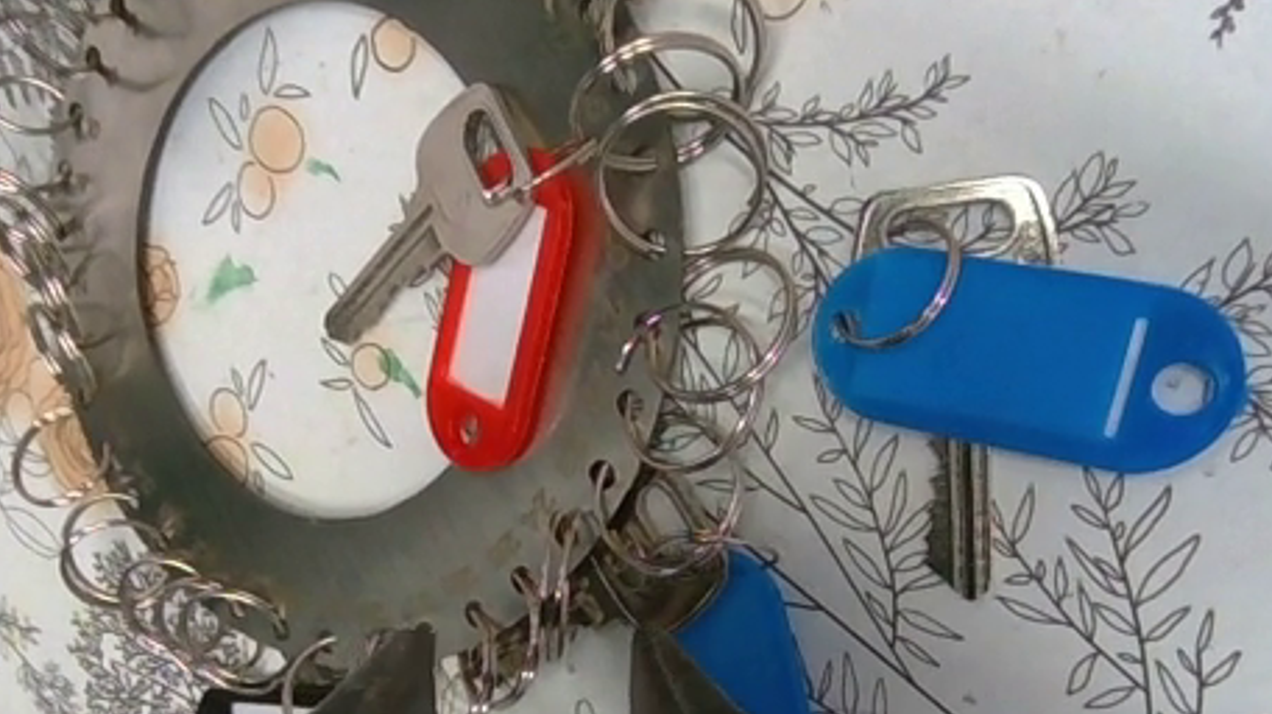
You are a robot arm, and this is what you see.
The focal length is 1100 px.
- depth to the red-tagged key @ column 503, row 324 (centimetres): 16.4
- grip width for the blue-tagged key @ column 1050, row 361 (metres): 0.022
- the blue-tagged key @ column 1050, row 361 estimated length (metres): 0.049
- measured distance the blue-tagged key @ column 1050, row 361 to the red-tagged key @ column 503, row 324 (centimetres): 7.5
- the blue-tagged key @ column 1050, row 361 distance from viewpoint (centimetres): 12.9
